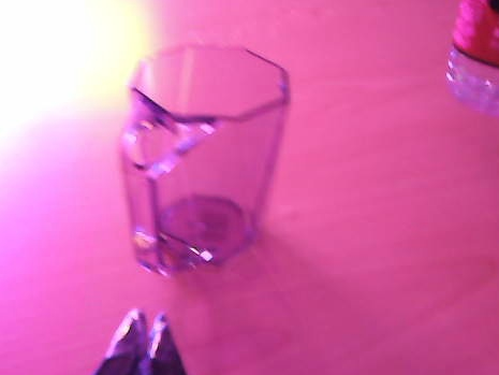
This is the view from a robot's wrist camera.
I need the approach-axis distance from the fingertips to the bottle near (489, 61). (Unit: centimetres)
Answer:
24.7
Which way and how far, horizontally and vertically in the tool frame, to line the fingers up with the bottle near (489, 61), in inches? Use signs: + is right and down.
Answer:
(8.0, 1.4)
